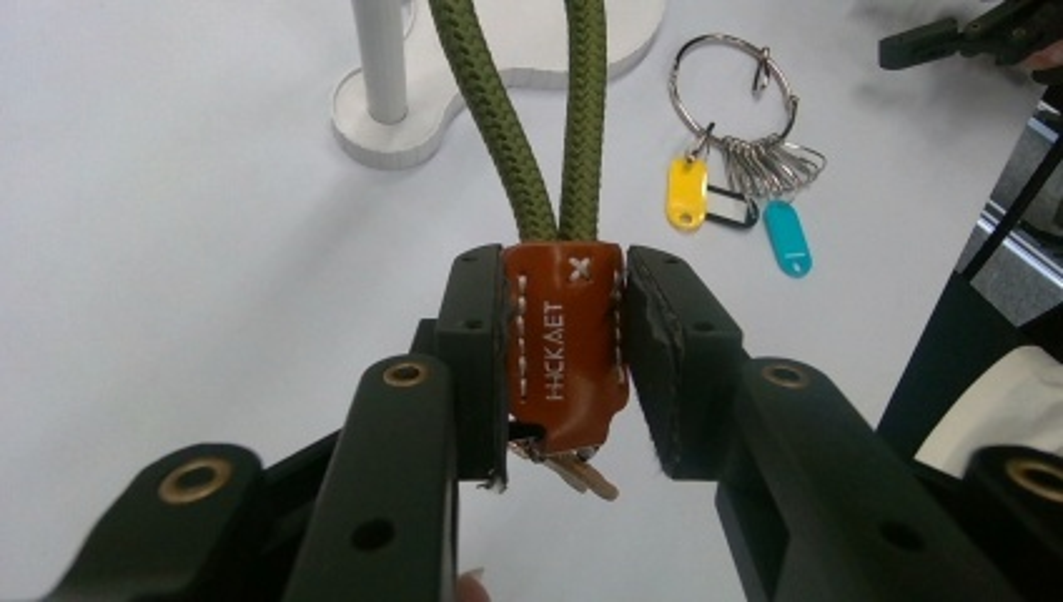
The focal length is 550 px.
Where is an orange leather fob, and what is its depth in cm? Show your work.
Location: (565, 369)
Endpoints: (562, 244), (570, 450)
Apparent size = √((570 - 562)² + (450 - 244)²) = 206 px
Physical size ≈ 3.7 cm
Depth = focal length × physical size / apparent size = 550 × 3.7 / 206 = 9.9 cm
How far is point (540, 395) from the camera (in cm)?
9.8
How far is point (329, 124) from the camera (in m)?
0.287
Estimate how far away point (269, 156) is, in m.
0.275
